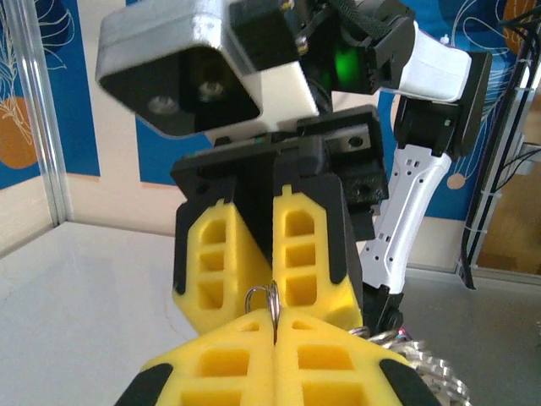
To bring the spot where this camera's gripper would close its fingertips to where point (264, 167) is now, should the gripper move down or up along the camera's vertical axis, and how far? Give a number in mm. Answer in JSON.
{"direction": "up", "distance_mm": 50}

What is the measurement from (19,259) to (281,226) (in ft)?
2.68

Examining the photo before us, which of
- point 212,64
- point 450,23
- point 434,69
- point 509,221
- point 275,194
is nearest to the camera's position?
point 212,64

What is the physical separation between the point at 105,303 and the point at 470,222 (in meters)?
0.75

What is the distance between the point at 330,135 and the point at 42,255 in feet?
2.63

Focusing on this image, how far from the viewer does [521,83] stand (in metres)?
0.59

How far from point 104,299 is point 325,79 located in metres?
0.58

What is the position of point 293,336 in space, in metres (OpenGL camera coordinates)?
(0.005, -0.030, -0.074)

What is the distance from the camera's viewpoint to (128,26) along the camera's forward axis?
0.09 meters

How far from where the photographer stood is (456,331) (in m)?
0.58

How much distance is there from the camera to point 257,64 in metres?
0.10

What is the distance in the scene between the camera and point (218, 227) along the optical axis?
0.13 metres

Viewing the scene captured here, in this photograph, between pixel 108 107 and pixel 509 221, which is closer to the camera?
pixel 509 221

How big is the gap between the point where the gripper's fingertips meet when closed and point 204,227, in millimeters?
50

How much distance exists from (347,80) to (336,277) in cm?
16.7

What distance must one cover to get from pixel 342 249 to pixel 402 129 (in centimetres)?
37.4

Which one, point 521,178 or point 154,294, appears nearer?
point 154,294

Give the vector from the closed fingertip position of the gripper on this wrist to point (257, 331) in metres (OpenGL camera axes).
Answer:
(-0.005, 0.005, 0.017)

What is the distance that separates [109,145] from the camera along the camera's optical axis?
81.2 cm

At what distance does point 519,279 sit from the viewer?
741 millimetres

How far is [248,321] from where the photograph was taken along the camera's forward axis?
0.270 ft

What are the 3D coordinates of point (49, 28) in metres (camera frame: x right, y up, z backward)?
(-0.495, 0.389, -0.735)

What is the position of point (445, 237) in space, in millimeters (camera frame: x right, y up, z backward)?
(391, -78, -738)

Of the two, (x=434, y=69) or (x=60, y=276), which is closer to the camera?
(x=434, y=69)

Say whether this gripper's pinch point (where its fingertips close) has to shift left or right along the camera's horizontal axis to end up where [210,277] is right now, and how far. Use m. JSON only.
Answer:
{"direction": "left", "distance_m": 0.023}

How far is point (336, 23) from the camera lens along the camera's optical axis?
0.666 ft

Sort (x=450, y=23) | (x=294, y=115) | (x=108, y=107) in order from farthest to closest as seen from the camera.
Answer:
(x=108, y=107)
(x=450, y=23)
(x=294, y=115)
